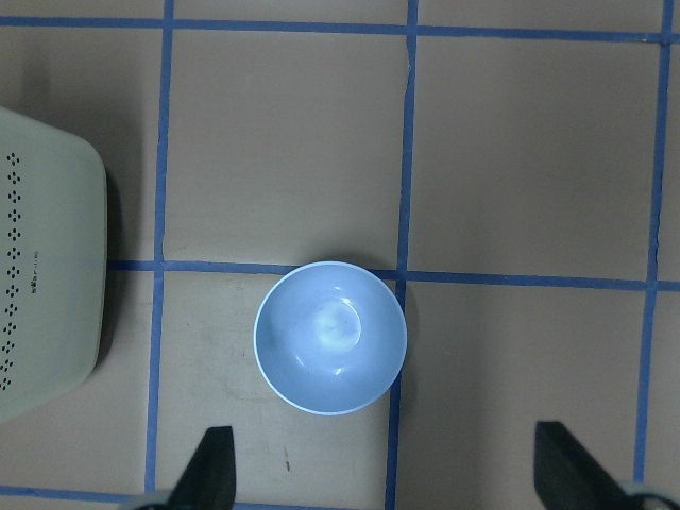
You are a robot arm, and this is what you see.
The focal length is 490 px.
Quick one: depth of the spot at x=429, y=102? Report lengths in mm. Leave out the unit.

479

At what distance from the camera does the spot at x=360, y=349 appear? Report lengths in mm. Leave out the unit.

477

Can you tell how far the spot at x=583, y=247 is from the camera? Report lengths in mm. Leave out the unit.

476

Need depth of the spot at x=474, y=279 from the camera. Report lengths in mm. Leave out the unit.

481

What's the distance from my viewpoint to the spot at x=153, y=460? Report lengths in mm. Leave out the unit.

494

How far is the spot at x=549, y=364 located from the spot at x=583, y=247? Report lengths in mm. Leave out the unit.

119

